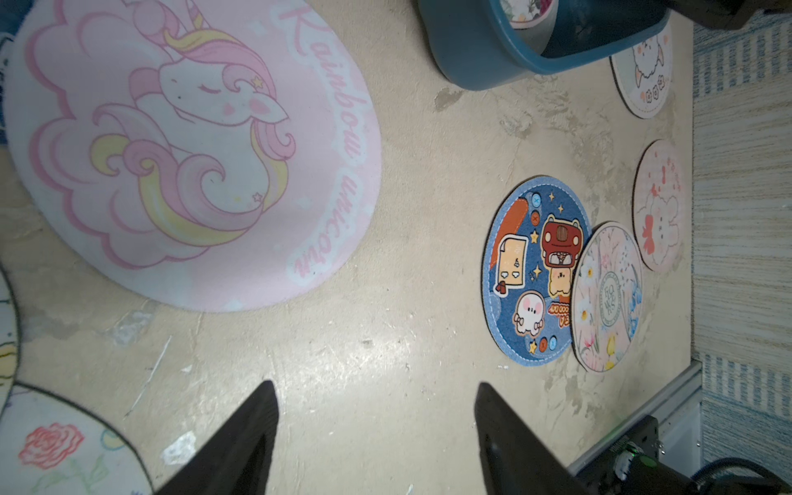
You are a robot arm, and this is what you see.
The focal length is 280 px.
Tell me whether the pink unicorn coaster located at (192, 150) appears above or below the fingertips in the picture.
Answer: The pink unicorn coaster located at (192, 150) appears above the fingertips in the picture.
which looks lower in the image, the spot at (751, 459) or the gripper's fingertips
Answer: In the image, the spot at (751, 459) appears lower than the gripper's fingertips.
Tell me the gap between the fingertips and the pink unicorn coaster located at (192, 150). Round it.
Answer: It measures 6in.
